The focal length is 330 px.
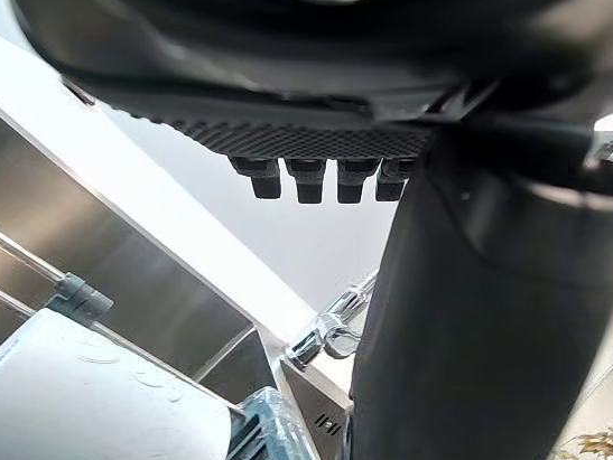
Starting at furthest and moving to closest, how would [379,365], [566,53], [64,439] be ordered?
[64,439] > [379,365] > [566,53]

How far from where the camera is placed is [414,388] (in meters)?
0.059

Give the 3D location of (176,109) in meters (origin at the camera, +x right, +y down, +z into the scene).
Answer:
(-0.020, -0.019, 0.056)

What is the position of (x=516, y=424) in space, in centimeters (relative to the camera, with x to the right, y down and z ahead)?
(3.4, 3.1, 5.1)

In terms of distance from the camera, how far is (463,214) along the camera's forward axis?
1.95 inches

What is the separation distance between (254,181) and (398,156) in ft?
0.259

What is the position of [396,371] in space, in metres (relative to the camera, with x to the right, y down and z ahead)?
(0.017, 0.027, 0.062)

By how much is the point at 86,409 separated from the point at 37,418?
0.015m

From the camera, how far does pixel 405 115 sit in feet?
0.174

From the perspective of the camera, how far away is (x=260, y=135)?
7.5 centimetres

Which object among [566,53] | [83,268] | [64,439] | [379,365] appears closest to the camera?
[566,53]

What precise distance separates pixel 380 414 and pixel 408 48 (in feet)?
0.215

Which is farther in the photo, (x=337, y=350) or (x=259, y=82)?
(x=337, y=350)

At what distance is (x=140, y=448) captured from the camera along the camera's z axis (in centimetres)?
13.6

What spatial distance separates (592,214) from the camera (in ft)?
0.133

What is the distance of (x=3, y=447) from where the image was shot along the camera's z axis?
11.6 cm

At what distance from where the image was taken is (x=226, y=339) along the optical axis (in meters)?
0.439

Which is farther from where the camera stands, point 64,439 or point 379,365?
point 64,439

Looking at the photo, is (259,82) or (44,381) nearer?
(259,82)

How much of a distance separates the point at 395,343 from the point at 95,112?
85.7 centimetres

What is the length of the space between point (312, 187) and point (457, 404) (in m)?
0.099

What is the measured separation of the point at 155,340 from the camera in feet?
1.285

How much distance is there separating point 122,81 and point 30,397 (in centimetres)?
13.3
